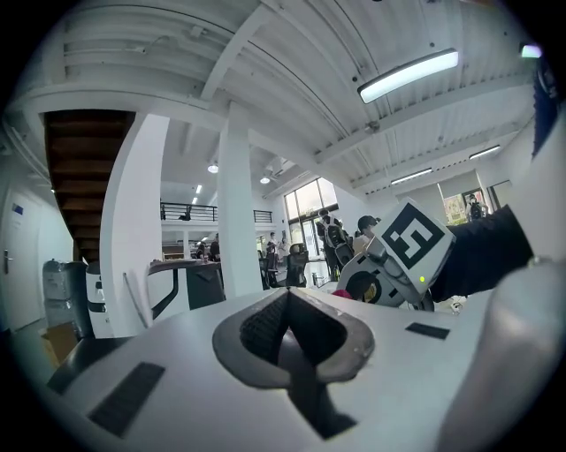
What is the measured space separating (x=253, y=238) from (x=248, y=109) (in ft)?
4.703

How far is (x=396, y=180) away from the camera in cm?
286.0

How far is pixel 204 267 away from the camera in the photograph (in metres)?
1.049

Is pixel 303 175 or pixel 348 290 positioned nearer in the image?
pixel 348 290

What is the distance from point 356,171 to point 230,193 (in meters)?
3.201

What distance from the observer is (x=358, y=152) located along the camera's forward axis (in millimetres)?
2187

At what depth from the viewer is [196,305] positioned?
91.6cm

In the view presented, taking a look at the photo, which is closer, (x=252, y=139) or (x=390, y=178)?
(x=252, y=139)

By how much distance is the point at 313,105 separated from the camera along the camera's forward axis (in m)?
1.268

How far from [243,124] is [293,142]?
2.694ft

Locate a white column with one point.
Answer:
[240, 212]

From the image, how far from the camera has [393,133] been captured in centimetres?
167.6

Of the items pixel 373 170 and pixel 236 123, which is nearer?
pixel 236 123

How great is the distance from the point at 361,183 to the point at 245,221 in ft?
11.672

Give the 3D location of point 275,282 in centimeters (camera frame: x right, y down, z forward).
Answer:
(-18.8, 108.5, 229.6)

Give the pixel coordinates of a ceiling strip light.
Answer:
[409,74]

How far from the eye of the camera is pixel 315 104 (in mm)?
1258

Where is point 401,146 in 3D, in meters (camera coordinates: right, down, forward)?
(2.321, -1.560, 1.976)

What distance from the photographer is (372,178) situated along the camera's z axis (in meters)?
3.120
